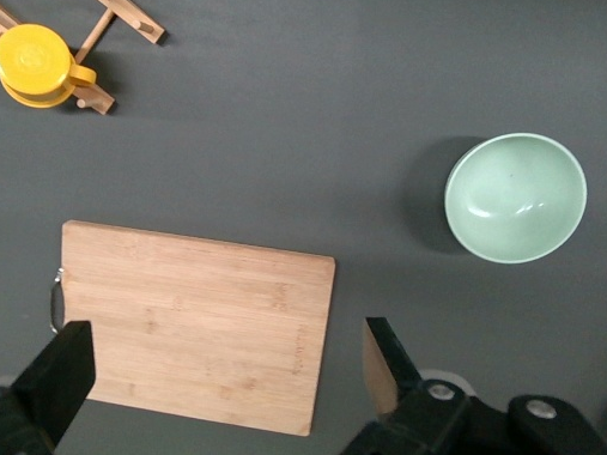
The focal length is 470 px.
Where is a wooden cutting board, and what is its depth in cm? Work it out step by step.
Pixel: (210, 327)
Edges: (64, 310), (323, 347)
Span in pixels = √((323 − 64)² + (347 − 310)²) = 262 px
True span ≈ 32.8 cm
Depth = focal length × true span / span in pixels = 470 × 32.8 / 262 = 58.8 cm
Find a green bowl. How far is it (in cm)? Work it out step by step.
Pixel: (515, 192)
Edges: (516, 133), (516, 262)
Span in pixels = 262 − 133 = 129 px
True span ≈ 13.4 cm
Depth = focal length × true span / span in pixels = 470 × 13.4 / 129 = 48.8 cm
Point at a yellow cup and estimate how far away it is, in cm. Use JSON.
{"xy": [38, 72], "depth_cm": 43.8}
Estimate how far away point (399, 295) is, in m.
0.549
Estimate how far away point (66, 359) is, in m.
0.131
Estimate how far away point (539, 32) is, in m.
0.480
